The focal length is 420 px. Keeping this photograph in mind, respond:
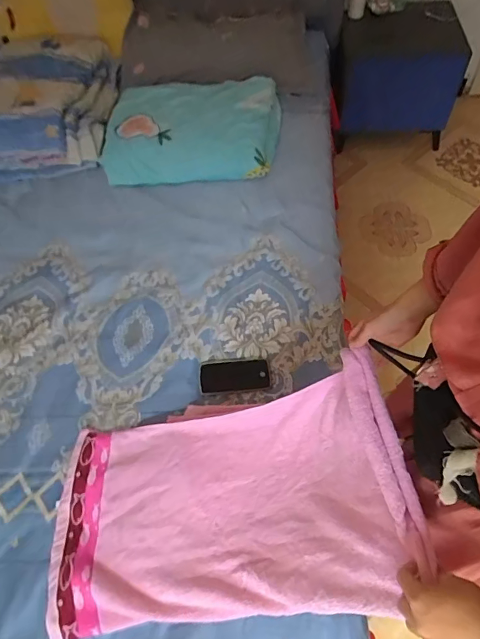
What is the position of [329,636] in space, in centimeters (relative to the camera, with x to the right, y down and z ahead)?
(16.2, 56.7, 74.6)

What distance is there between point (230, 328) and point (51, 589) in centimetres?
63.1

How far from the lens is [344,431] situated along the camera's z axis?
0.70 meters

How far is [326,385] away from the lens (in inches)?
28.82

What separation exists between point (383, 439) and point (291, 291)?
58.9cm

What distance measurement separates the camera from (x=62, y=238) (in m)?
1.36

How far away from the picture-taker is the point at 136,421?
96.0cm

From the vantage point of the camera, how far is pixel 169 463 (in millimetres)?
887

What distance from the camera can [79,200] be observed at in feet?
4.76

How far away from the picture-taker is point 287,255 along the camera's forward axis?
45.90 inches

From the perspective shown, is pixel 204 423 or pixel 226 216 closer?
pixel 204 423

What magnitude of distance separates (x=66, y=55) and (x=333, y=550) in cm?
212.5

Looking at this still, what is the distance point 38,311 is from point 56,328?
95 mm

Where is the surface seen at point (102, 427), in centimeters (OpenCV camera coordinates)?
(-30.8, 24.3, 97.9)

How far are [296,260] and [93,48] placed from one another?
1.51 meters

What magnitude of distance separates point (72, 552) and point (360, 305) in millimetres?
1300

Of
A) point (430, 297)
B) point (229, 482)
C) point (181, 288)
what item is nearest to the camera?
point (430, 297)

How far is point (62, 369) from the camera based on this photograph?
3.526 ft

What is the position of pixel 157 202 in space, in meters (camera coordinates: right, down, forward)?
(-0.258, -0.374, 1.364)

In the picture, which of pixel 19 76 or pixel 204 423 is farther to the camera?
pixel 19 76

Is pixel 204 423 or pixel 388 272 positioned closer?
pixel 204 423

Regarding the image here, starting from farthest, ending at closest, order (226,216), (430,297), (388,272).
(388,272), (226,216), (430,297)

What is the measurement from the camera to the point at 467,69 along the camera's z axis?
2259 millimetres
